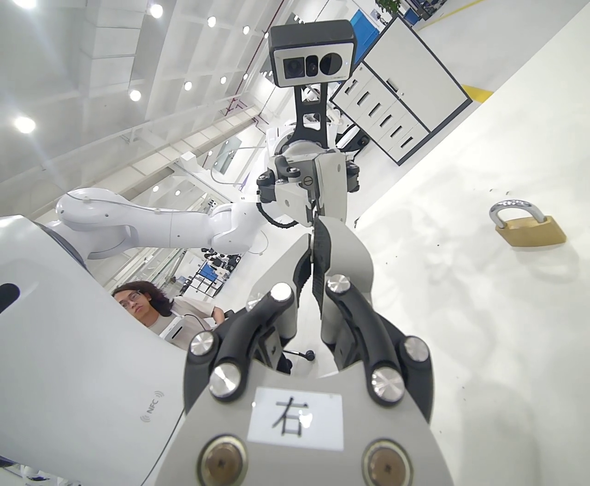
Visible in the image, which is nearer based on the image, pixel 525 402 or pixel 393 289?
pixel 525 402

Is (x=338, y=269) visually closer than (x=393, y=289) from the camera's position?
Yes

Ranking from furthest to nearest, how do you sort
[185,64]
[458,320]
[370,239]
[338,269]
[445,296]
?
[185,64] > [370,239] > [445,296] > [458,320] > [338,269]

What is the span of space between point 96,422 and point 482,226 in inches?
20.83

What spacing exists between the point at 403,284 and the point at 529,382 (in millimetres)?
173

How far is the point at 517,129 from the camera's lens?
0.957 feet

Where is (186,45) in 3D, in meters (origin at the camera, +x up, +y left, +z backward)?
(3.237, 2.127, -3.627)

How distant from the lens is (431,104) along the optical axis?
5.415 ft

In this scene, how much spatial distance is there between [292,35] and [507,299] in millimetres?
287

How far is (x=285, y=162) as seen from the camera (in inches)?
7.30

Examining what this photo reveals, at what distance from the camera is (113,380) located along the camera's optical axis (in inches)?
10.41

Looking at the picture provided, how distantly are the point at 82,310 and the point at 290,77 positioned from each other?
1.337ft

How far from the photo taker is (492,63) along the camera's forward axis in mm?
1709

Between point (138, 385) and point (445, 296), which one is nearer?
point (445, 296)

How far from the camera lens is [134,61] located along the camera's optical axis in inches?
119.56

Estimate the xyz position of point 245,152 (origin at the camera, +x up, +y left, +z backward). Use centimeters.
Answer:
(194.9, 150.3, -548.4)

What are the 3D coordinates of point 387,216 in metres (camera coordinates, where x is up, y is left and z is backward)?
(0.027, -0.170, -0.460)

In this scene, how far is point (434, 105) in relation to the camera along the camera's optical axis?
1.65 metres

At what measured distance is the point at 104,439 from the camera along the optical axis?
22.5 centimetres

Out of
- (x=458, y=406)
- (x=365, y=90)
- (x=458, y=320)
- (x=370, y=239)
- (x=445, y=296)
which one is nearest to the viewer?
(x=458, y=406)

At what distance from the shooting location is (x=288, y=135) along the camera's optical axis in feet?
0.81

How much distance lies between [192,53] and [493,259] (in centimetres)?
539.6

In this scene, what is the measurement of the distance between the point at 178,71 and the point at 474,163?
516.5cm
